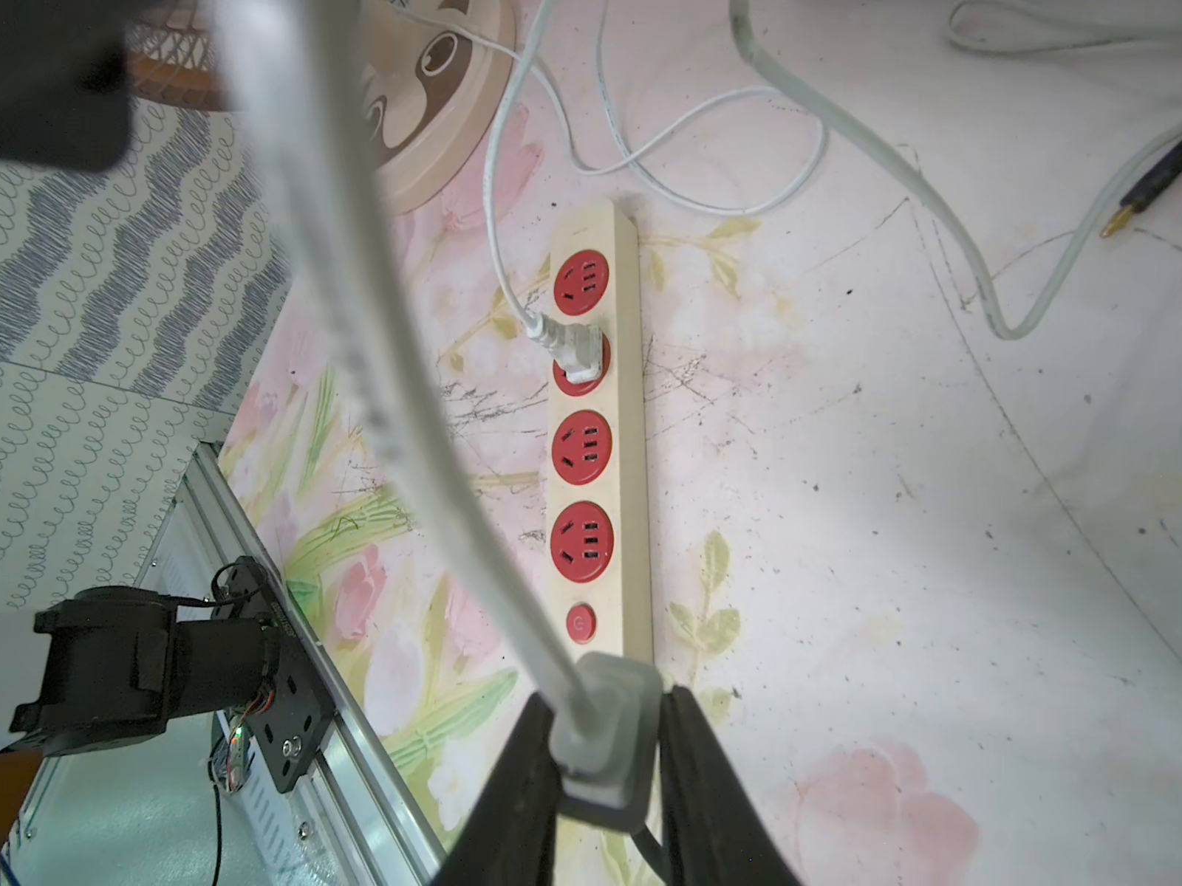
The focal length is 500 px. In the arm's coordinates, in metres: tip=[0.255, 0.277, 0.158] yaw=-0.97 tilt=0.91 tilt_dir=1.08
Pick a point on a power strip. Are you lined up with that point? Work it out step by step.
Power strip: at (632, 460)
Where the gripper would land if lowered vertically: (777, 655)
Offset right in the picture ≈ -0.060 m
Offset up in the picture ≈ 0.085 m
Picture right, in the arm's axes = (cos(yaw), sin(yaw)) = (cos(-0.97), sin(-0.97)) = (0.565, -0.825)
Picture up, in the arm's axes = (-sin(yaw), cos(yaw)) = (0.825, 0.565)
Move = offset right · picture right + offset up · picture up = -0.060 · (0.565, -0.825) + 0.085 · (0.825, 0.565) = (0.036, 0.098) m
New position = tip + move = (0.255, 0.277) + (0.036, 0.098) = (0.291, 0.375) m
Length of the move = √(0.036² + 0.098²) = 0.104 m
Lined up (within 0.02 m)? 0.104 ≥ 0.02, so no
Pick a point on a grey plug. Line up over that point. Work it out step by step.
Grey plug: at (604, 729)
Where the gripper would land if lowered vertically: (777, 655)
Offset right in the picture ≈ 0.010 m, ignoring height (the point only appears left of the landing spot because of the viewpoint)
Offset up in the picture ≈ 0.002 m
Picture right, in the arm's axes = (cos(yaw), sin(yaw)) = (cos(-0.97), sin(-0.97)) = (0.565, -0.825)
Picture up, in the arm's axes = (-sin(yaw), cos(yaw)) = (0.825, 0.565)
Move = offset right · picture right + offset up · picture up = 0.010 · (0.565, -0.825) + 0.002 · (0.825, 0.565) = (0.007, -0.007) m
New position = tip + move = (0.255, 0.277) + (0.007, -0.007) = (0.262, 0.270) m
Length of the move = √(0.007² + (-0.007)²) = 0.010 m
Lined up already (within 0.02 m)? 0.010 < 0.02, so yes
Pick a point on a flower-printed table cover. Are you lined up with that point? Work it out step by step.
Flower-printed table cover: at (900, 537)
Where the gripper would land if lowered vertically: (777, 655)
Offset right in the picture ≈ 0.053 m
Offset up in the picture ≈ 0.044 m
Picture right, in the arm's axes = (cos(yaw), sin(yaw)) = (cos(-0.97), sin(-0.97)) = (0.565, -0.825)
Picture up, in the arm's axes = (-sin(yaw), cos(yaw)) = (0.825, 0.565)
Move = offset right · picture right + offset up · picture up = 0.053 · (0.565, -0.825) + 0.044 · (0.825, 0.565) = (0.066, -0.019) m
New position = tip + move = (0.255, 0.277) + (0.066, -0.019) = (0.321, 0.258) m
Length of the move = √(0.066² + (-0.019)²) = 0.069 m
Lined up (within 0.02 m)? 0.069 ≥ 0.02, so no
